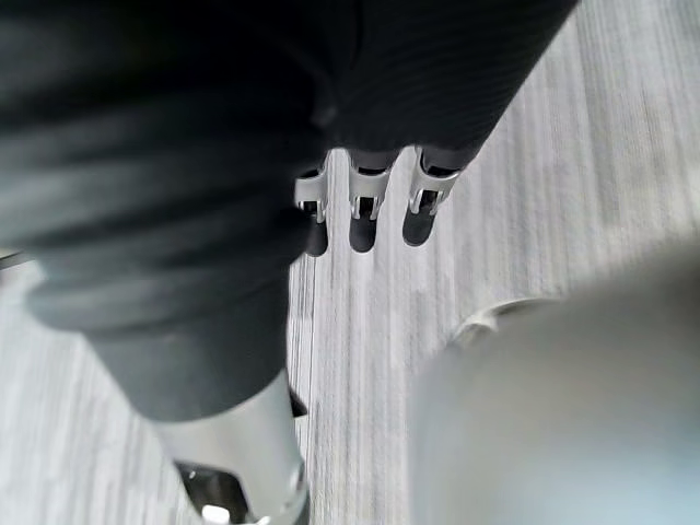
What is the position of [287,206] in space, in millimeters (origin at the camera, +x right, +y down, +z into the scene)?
(-9, -12, 58)

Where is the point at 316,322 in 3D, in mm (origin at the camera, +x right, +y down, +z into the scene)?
(-49, 96, 704)

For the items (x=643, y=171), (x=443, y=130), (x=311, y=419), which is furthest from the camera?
(x=311, y=419)

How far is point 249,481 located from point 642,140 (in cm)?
63.9

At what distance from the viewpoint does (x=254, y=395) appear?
64 mm

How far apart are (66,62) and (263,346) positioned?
4.8cm

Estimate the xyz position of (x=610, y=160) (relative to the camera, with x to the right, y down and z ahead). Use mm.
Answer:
(392, -169, 477)

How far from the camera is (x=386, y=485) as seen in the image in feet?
1.859

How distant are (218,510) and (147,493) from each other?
119.0 cm

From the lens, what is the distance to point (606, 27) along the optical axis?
0.501m

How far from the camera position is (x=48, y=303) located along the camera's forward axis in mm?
51

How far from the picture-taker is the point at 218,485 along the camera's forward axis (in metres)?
0.064

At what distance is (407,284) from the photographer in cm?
60.8

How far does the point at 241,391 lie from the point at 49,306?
33 millimetres

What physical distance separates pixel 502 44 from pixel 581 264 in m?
0.518

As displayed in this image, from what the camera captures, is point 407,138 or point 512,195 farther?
point 512,195

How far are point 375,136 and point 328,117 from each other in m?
0.018

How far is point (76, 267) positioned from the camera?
0.049 meters

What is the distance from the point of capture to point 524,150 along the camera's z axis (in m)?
0.536

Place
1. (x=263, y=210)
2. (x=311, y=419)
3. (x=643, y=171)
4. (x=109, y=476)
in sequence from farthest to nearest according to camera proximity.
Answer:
(x=109, y=476) > (x=311, y=419) > (x=643, y=171) > (x=263, y=210)

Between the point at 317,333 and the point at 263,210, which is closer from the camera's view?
the point at 263,210

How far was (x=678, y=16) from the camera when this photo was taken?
45.4 centimetres
